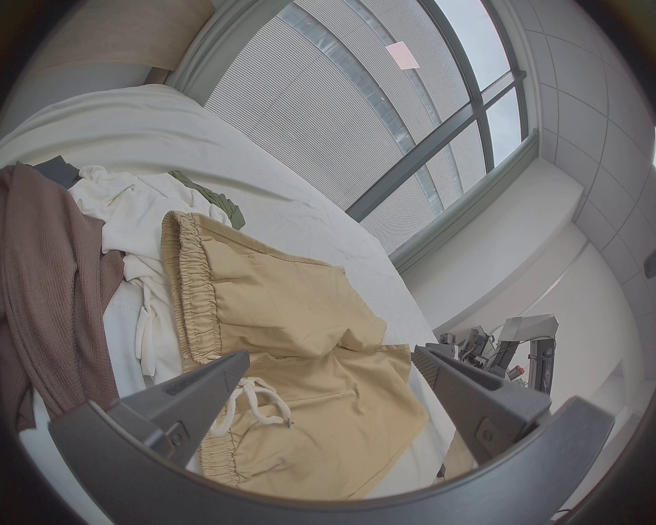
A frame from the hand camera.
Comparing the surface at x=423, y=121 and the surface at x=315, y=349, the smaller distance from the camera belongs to the surface at x=315, y=349.
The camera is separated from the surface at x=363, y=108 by 94.6 cm.
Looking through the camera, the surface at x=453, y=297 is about 169.1 cm away.
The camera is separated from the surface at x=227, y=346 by 14.2 cm.
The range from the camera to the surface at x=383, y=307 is 61.1 cm.
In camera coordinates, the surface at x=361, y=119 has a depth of 100.4 cm.
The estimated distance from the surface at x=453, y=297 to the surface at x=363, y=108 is 198.8 cm.
